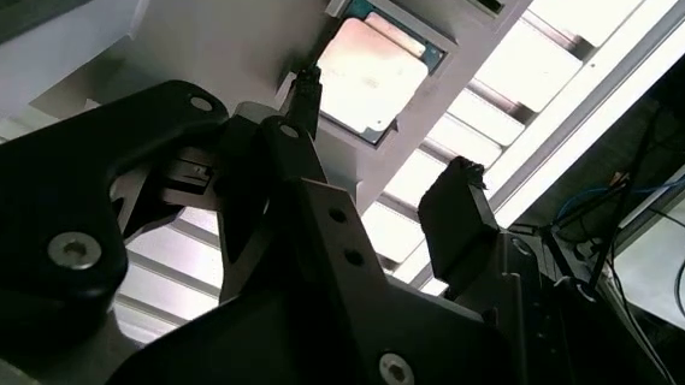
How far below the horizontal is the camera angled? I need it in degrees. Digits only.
54
